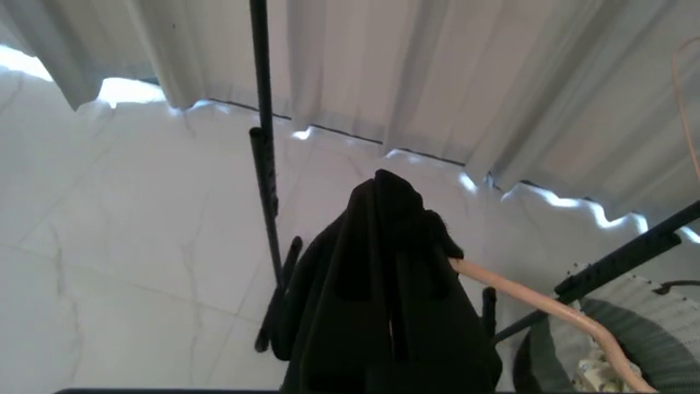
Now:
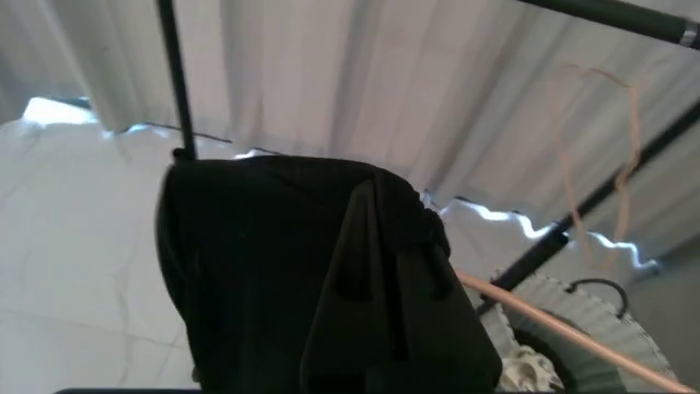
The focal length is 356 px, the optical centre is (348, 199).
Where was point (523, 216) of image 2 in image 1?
[595, 204]
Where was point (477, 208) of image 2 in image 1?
[544, 194]
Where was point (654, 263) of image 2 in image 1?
out of view
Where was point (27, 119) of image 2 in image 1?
[101, 100]
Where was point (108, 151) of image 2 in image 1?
[176, 127]
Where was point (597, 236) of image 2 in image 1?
[687, 232]
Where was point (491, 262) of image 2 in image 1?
[558, 254]
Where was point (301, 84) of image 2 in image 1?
[363, 60]
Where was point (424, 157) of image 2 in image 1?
[491, 138]
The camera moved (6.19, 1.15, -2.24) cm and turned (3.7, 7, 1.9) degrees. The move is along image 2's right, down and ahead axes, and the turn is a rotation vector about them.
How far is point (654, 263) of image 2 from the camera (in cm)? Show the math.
In image 1: out of view, so can't triangulate
Estimated depth ≈ 161.7 cm
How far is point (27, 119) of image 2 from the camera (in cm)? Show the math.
In image 1: (101, 100)
Lens distortion: small
Corrected for the turn = (101, 100) rotated by (-3.7, -7, -1.9) degrees = (32, 125)
Disparity in y = 125 − 119 = 6 px, too small to triangulate
Estimated depth ≈ 148.0 cm
